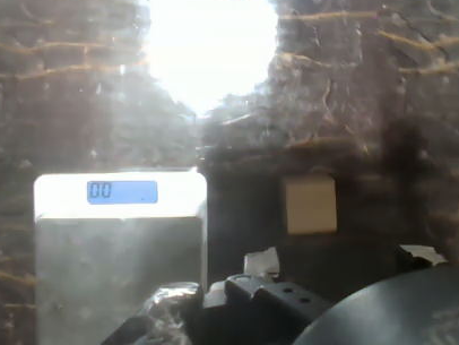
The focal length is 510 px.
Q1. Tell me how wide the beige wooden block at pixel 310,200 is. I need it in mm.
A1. 30

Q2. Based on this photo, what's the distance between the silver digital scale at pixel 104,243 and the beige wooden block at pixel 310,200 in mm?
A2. 132

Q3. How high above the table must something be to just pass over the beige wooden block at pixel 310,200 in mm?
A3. 29

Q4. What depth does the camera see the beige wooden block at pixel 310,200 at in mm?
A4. 309

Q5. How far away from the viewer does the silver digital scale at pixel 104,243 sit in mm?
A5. 323

